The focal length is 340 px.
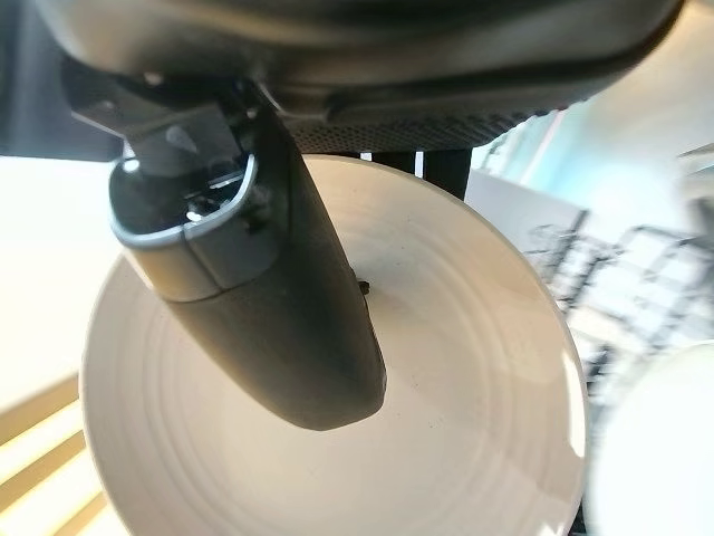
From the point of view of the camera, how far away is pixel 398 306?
0.144 metres

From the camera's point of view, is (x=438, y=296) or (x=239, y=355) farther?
(x=438, y=296)

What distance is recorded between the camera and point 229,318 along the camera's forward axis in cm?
6.3

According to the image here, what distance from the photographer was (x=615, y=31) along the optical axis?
44 millimetres

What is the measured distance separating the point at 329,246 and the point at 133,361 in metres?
0.122

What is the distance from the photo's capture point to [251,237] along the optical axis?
0.055 metres

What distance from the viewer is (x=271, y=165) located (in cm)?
5.4

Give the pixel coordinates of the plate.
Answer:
(469, 380)

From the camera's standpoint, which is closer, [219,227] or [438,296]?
[219,227]

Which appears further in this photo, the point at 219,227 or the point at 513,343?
the point at 513,343

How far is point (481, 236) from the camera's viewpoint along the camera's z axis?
112 mm

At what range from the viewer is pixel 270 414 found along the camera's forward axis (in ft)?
0.506

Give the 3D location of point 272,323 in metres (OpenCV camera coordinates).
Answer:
(-0.016, 0.009, 0.066)

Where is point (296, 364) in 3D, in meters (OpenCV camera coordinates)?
(-0.013, 0.019, 0.074)

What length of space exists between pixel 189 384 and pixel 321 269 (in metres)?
0.121

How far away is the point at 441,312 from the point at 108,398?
0.142m

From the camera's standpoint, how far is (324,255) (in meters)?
0.066
